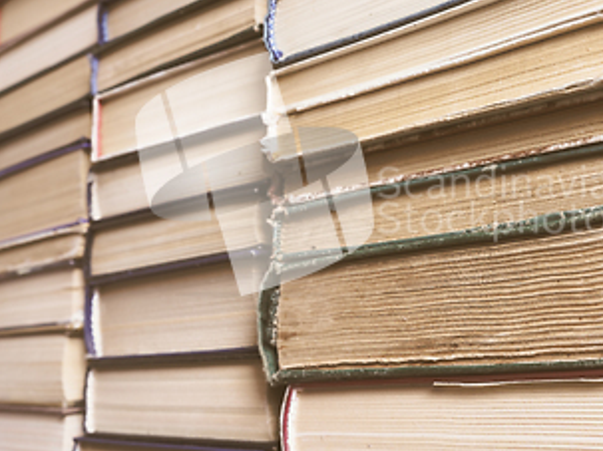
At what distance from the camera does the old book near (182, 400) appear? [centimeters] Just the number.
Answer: 68.1
